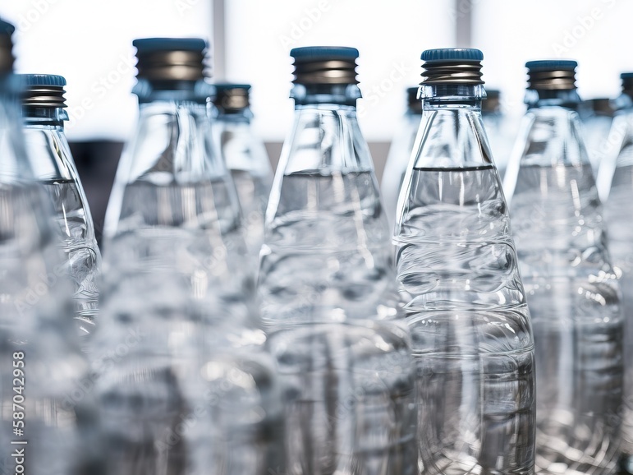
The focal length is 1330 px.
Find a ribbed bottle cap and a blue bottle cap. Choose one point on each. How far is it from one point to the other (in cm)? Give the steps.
Ribbed bottle cap: pixel (171, 58), depth ≈ 55.1 cm
Blue bottle cap: pixel (169, 44), depth ≈ 54.9 cm
Offset across the image ≈ 0.5 cm
Depth offset = 55.1 − 54.9 = 0.2 cm
Straight-line distance = √(offset across the image² + depth offset²) = √(0.5² + 0.2²) = 0.5 cm
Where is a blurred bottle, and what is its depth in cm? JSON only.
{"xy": [566, 301], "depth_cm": 77.7}
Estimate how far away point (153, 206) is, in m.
0.56
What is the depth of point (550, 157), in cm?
78.5
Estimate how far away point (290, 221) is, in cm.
63.5
